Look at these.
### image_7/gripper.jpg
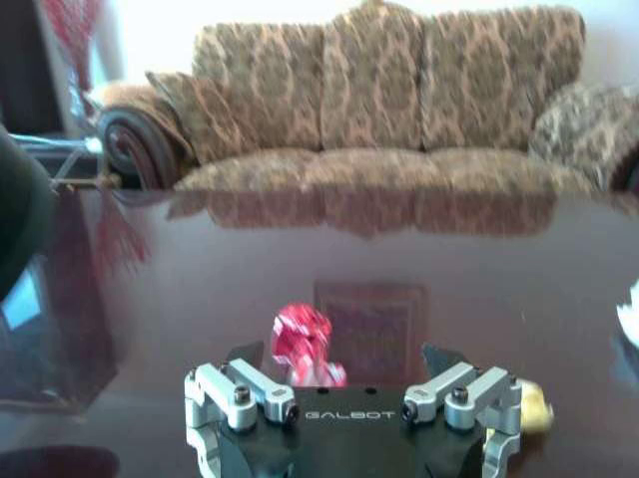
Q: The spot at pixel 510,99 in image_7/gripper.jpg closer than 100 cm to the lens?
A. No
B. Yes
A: A
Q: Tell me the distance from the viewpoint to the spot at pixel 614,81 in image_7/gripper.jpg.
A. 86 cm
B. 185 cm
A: B
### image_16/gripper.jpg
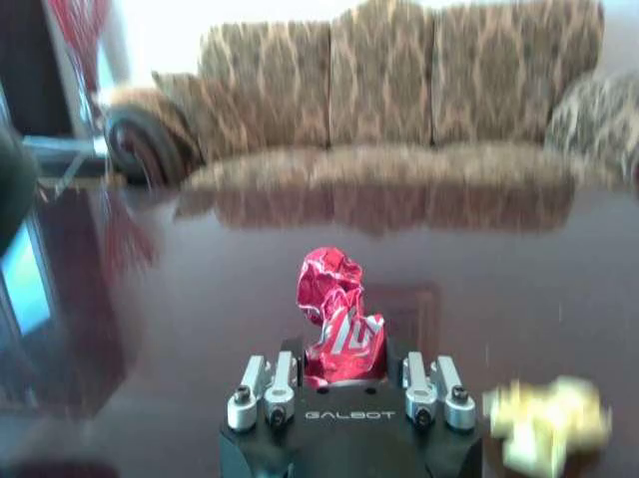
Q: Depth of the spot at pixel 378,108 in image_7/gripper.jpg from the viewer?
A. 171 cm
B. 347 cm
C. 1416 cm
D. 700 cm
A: A
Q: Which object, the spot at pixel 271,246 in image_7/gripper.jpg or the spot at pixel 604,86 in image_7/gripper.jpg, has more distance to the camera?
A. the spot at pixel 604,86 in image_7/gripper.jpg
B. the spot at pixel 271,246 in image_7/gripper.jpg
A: A
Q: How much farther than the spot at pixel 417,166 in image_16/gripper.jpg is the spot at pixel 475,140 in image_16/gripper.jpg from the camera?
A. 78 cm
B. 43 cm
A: B
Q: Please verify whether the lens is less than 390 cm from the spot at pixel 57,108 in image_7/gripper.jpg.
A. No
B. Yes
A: B
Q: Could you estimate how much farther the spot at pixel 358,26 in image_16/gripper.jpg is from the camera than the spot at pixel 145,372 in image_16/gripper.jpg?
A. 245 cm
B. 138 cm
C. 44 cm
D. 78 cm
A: B
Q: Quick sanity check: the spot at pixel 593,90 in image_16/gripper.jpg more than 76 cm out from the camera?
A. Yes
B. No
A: A
